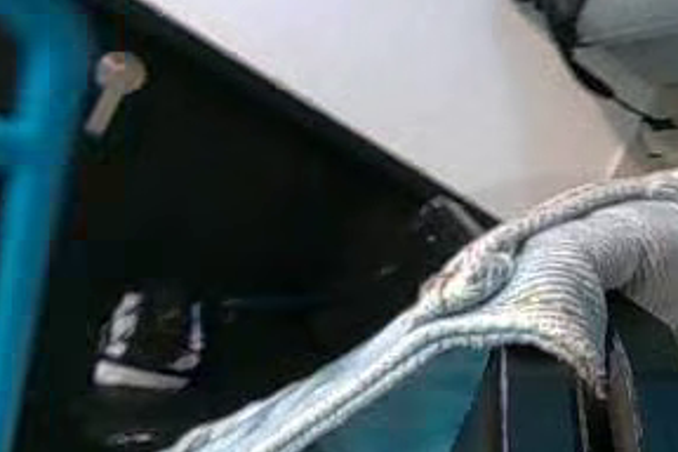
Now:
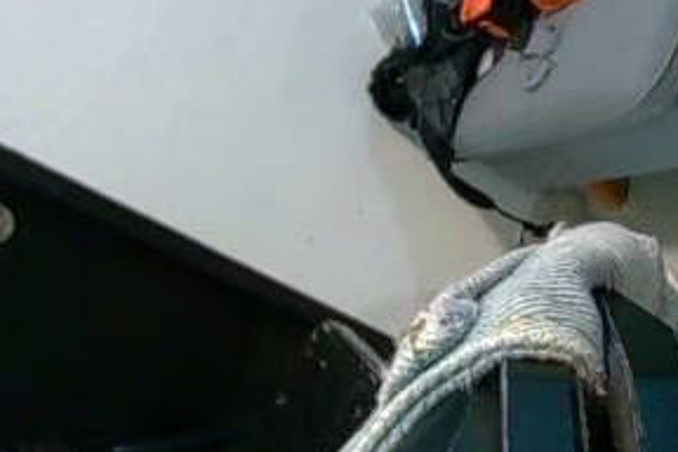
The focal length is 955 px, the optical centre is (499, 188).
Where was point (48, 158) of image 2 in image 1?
[178, 13]
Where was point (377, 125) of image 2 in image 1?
[501, 4]
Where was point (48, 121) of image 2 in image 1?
out of view
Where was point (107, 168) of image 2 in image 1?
[233, 27]
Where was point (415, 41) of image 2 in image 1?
out of view
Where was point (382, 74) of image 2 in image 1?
out of view
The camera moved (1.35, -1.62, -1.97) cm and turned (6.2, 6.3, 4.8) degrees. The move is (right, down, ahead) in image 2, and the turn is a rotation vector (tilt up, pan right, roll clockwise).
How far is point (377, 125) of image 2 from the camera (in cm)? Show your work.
Match in image 1: (501, 4)
Lens distortion: small
Without the rotation = (501, 4) rotated by (-6.2, -6.3, -4.8) degrees = (385, 113)
Shift in y = 113 - 125 = -12 px
Pixels from centre = 113 - 188 = -75 px
Depth = (focal length * move down - pixels from centre * move ahead) / shift = (955 * (-1.62) - (-75) * (-1.97)) / (-12) = (-1547.1 - 147.75) / (-12) = -1694.85 / (-12) = 141.2 cm
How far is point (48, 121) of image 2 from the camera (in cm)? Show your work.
Match in image 1: out of view, so can't triangulate
Depth by eye ~ 122.6 cm
